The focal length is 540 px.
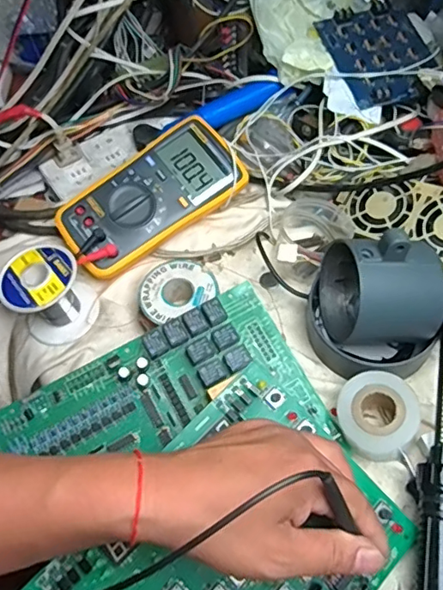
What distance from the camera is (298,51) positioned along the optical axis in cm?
54.4

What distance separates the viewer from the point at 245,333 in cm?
44.2

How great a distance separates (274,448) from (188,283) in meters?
0.200

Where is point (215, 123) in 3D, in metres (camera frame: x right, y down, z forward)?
(-0.007, -0.187, 0.574)

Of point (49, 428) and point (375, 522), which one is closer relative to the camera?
point (375, 522)

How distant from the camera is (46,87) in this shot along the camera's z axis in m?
0.653

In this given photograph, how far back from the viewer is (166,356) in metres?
0.433

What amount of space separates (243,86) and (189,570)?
46.6 cm

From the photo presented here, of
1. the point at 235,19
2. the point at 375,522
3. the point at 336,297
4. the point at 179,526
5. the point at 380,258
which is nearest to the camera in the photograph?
the point at 179,526

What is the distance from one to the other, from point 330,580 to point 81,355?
0.840 ft

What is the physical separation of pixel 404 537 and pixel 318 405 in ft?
0.347

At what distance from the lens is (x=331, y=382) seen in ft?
1.465

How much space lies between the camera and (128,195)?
19.75 inches

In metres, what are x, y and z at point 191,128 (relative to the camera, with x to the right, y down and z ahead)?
(-0.030, -0.164, 0.521)

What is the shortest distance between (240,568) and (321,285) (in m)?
0.236

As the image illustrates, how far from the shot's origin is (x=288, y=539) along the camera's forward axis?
288mm

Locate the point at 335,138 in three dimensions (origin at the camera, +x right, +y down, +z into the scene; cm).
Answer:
(11.0, -15.2, 51.4)

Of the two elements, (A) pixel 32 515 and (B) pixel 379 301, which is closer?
(A) pixel 32 515

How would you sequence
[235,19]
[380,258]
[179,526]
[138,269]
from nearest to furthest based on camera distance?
[179,526] → [380,258] → [138,269] → [235,19]

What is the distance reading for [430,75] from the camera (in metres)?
0.471

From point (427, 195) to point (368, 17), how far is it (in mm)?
233

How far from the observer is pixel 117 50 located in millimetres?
640

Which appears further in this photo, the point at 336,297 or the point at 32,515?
the point at 336,297
